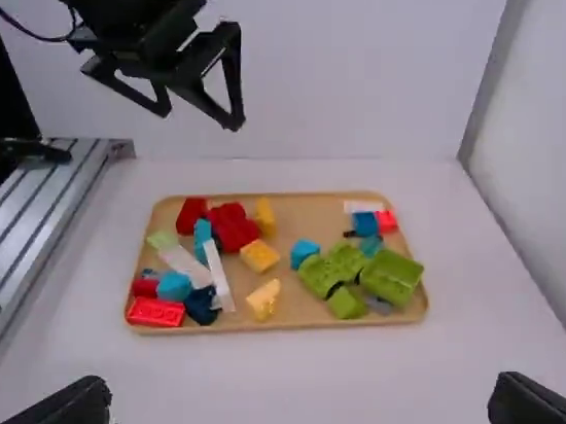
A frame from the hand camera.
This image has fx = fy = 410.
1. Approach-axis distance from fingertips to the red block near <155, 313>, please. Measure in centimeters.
33.0 centimeters.
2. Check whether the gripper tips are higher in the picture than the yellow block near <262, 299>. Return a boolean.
False.
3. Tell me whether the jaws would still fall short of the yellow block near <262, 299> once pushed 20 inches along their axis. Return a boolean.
False
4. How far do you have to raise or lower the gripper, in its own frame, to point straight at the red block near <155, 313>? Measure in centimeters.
20.8 centimeters down.
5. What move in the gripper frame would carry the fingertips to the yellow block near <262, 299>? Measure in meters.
0.046 meters left, 0.191 meters down and 0.333 meters forward.
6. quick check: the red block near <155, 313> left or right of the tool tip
Left.
